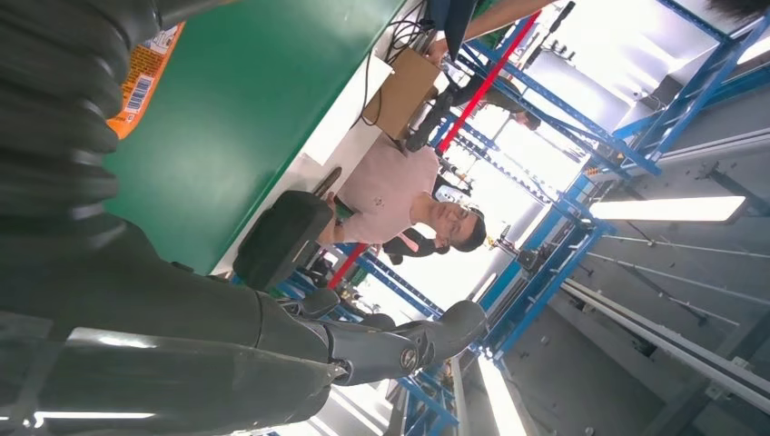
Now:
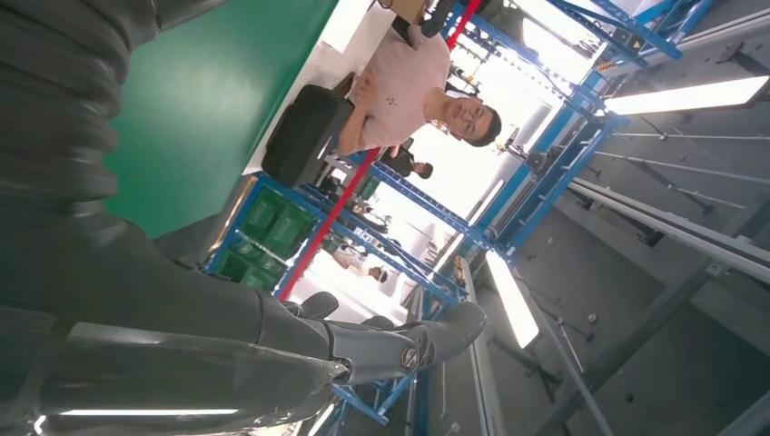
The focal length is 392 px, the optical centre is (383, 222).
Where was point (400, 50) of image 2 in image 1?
[391, 155]
